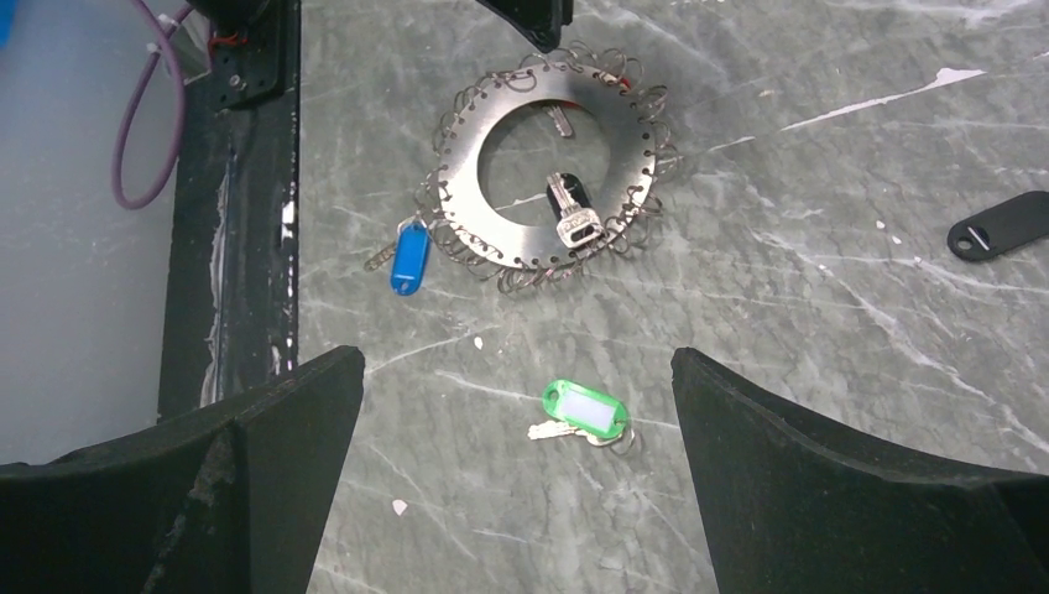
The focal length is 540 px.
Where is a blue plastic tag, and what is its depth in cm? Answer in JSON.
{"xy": [413, 241], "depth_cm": 35.5}
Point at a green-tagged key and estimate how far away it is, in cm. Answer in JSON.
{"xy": [577, 405], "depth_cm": 29.3}
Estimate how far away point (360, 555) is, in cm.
31.4
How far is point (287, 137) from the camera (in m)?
0.425
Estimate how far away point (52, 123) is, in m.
0.534
